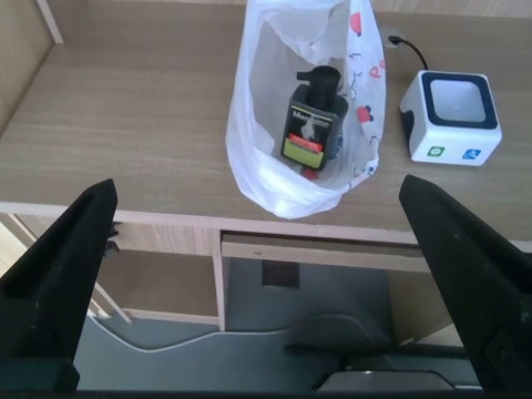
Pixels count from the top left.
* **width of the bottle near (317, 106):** 6.0 centimeters
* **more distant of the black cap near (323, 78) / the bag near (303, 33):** the bag
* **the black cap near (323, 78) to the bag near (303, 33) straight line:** 22.2 centimeters
